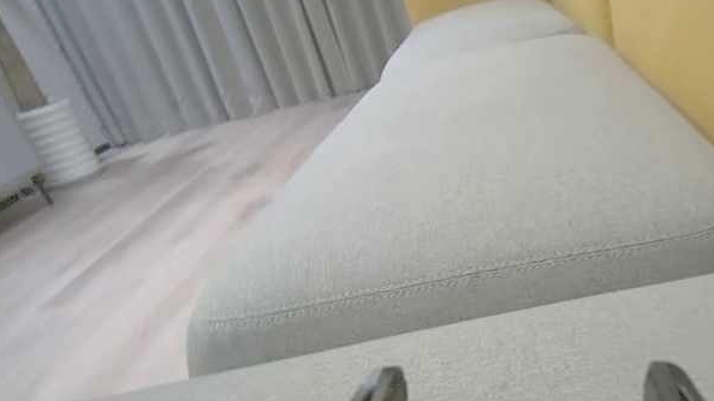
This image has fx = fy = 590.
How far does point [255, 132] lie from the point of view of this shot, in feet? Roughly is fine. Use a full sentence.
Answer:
In this image, the depth of point [255, 132] is roughly 11 ft.
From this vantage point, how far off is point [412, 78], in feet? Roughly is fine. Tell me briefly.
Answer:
Point [412, 78] has a depth from the camera of 4 ft.
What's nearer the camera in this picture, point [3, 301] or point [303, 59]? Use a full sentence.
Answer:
When point [3, 301] and point [303, 59] are compared by distance to the camera, the closer is point [3, 301].
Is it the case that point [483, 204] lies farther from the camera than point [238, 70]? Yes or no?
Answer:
No
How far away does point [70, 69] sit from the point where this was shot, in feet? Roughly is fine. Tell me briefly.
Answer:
Measured from the camera, point [70, 69] is 13 ft away.
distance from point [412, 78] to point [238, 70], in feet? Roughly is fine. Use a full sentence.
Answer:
Point [238, 70] lies at a distance from point [412, 78] of about 9 ft.
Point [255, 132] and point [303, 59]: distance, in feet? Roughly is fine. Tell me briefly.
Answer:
The distance separating point [255, 132] and point [303, 59] is roughly 2 ft.
